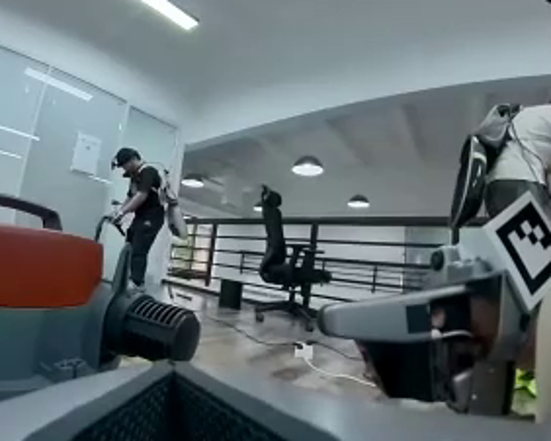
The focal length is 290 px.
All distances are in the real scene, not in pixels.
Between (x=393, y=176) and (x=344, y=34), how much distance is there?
3119 mm

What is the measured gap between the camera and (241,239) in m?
4.48

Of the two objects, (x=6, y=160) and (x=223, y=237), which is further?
(x=223, y=237)

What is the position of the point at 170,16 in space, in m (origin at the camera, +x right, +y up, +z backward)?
(-0.973, 2.218, -2.643)

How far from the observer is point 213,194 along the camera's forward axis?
583.1 centimetres

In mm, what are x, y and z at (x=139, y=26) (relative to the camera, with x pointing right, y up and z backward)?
(-1739, 2820, -3411)

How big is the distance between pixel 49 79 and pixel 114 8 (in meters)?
1.44

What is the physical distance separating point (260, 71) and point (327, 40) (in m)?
0.99

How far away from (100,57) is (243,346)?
3.85 m

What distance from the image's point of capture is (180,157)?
434.1cm

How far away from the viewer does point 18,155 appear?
2.29 meters

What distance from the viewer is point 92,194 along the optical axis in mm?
3101

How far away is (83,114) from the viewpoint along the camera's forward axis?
294.6 cm

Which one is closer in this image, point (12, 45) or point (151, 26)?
point (12, 45)

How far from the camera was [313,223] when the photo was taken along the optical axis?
3.29 metres

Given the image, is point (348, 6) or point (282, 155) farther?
point (282, 155)

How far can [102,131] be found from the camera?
10.464 ft

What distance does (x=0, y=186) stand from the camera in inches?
84.49

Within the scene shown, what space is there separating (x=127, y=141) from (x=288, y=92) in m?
2.20

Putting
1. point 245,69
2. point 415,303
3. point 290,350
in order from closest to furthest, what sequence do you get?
point 415,303 < point 290,350 < point 245,69

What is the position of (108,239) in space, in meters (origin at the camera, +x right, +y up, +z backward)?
(-2.090, -0.253, -3.325)

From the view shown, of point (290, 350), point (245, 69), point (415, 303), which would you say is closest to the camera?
point (415, 303)

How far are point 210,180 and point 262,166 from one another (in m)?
1.07
